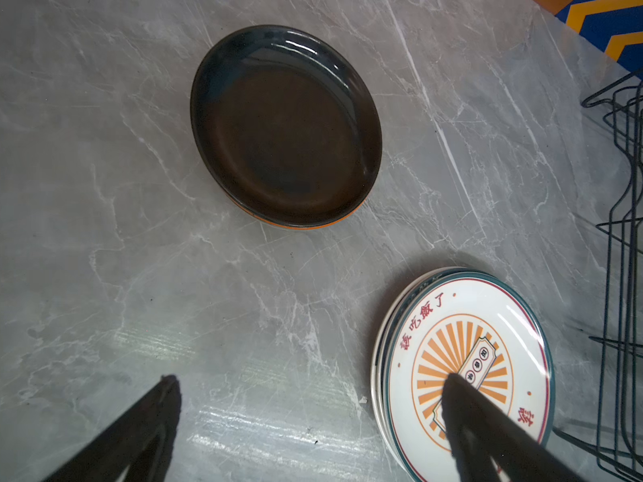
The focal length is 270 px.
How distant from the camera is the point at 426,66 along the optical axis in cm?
30.3

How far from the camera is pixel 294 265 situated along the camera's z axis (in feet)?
0.778

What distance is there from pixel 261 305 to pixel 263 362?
0.044 m

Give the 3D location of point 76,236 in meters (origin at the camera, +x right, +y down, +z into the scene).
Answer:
(-0.180, -0.003, 0.192)

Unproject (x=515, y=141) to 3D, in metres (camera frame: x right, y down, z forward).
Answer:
(0.232, -0.111, 0.330)

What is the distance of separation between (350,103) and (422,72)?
0.409ft

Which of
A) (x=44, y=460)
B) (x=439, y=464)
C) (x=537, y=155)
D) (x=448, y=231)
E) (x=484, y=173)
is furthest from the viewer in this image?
(x=537, y=155)

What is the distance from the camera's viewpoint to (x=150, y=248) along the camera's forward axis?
205mm

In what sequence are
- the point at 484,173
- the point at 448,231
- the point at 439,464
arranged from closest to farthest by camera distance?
1. the point at 439,464
2. the point at 448,231
3. the point at 484,173

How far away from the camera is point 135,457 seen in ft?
0.231

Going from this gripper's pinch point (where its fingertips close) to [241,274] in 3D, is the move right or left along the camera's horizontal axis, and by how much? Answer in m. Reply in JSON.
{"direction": "left", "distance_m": 0.063}

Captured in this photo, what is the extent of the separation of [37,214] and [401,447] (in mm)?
319

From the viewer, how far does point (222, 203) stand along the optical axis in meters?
0.225

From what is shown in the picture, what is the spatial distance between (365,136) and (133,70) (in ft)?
0.651

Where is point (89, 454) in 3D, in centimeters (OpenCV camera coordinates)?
(-5.3, 4.6, 6.1)

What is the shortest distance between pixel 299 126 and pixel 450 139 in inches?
7.11

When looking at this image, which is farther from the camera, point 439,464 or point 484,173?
point 484,173

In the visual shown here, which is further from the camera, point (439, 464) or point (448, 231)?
point (448, 231)

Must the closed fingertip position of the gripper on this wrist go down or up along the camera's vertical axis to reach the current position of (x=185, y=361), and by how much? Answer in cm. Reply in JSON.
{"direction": "down", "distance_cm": 3.7}

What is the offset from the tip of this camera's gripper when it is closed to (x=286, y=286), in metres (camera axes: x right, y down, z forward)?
(-0.027, -0.012, 0.138)

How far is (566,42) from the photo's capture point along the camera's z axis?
1.245 feet

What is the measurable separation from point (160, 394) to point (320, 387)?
0.176 m

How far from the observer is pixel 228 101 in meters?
0.194

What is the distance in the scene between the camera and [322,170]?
0.223 metres

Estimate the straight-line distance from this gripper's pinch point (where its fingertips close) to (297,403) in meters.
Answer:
0.154

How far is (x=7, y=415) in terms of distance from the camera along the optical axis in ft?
0.563

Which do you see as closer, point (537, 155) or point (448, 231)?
point (448, 231)
